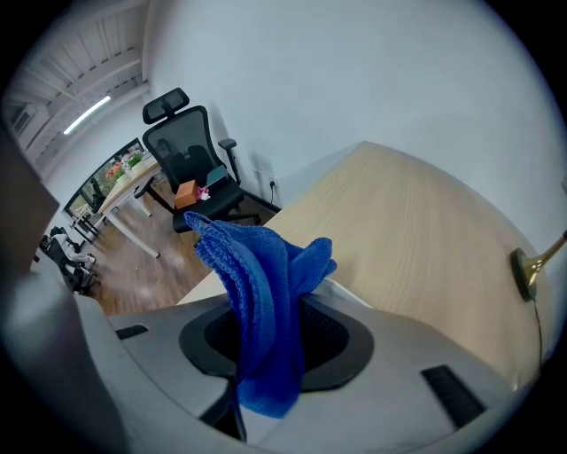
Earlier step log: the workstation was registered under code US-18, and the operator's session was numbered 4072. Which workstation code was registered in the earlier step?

US-18

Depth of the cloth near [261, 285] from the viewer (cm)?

About 7.8cm.

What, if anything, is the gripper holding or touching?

The gripper appears to be holding a folded blue cloth.

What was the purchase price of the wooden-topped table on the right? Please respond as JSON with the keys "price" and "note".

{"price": null, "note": "The price cannot be determined from the photo."}

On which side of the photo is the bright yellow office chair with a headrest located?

The chair is black, on the left.

